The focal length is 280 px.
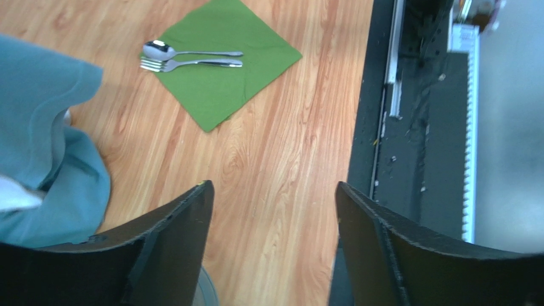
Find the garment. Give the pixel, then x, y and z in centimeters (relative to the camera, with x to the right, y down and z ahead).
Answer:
(44, 159), at (-26.3, 0.4, 31.0)

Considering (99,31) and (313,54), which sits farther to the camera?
(99,31)

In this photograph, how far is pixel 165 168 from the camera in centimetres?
41.1

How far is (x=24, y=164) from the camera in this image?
29.5 centimetres

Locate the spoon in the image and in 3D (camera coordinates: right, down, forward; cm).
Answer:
(191, 53), at (-14.1, -17.1, 46.0)

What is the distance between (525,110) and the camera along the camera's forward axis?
0.392 meters

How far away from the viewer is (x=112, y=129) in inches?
17.13

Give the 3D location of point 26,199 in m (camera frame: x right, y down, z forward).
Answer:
(-0.334, 0.058, 0.366)

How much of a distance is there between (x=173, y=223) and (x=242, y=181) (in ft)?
0.999

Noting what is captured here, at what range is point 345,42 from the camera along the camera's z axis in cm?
44.9

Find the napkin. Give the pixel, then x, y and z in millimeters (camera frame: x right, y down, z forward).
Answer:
[223, 83], at (-83, -116, 440)

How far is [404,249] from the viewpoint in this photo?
2.89 inches

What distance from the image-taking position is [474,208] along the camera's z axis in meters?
0.360

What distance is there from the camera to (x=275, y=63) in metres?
0.445

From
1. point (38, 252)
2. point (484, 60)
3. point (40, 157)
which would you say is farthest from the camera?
point (484, 60)

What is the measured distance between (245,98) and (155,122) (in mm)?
147

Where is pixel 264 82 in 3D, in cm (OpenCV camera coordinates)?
(-1.8, -11.5, 43.6)

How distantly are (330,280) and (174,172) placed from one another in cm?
26.6

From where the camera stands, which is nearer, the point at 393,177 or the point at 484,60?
the point at 393,177

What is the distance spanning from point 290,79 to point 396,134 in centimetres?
18.1
